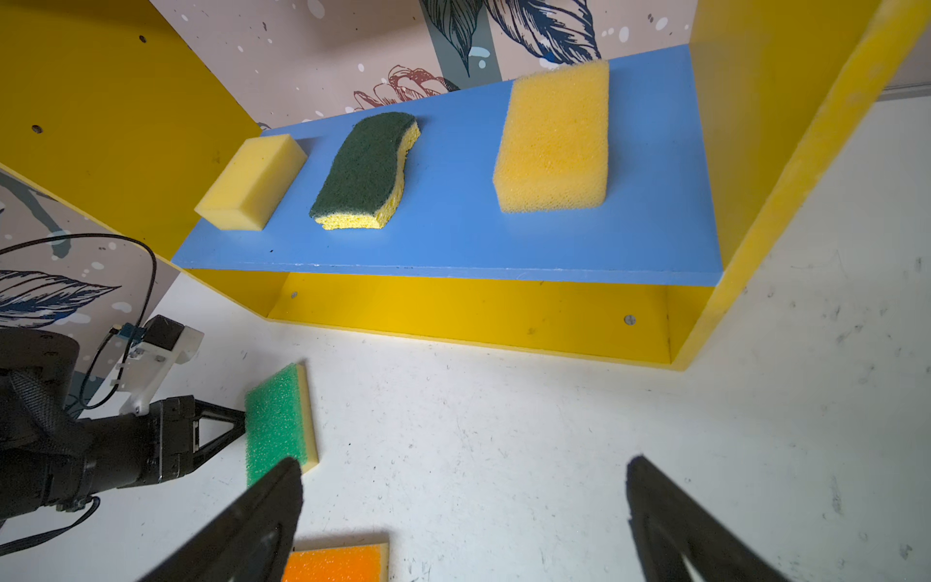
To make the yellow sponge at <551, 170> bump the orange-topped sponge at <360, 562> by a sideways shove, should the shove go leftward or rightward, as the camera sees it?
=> Leftward.
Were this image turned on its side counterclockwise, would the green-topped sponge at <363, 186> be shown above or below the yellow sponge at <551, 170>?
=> Below.
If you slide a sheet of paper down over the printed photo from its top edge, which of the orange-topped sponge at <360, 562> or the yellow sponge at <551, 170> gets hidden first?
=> The yellow sponge.
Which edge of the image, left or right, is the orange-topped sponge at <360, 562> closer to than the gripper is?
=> Left.
